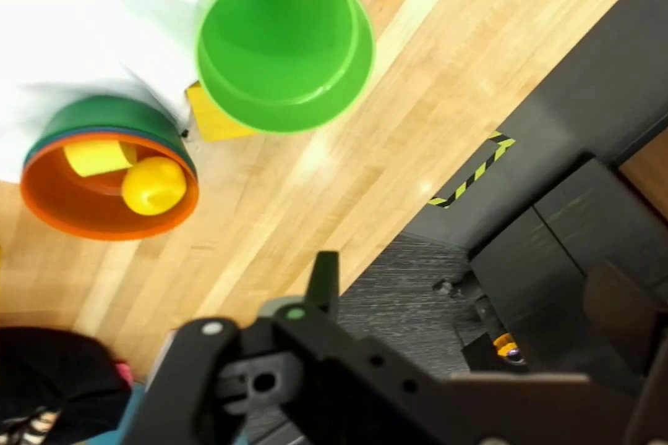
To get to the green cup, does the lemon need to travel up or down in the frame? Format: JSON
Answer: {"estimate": "up"}
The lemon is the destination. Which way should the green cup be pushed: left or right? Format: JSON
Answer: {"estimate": "left"}
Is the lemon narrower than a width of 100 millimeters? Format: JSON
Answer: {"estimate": true}
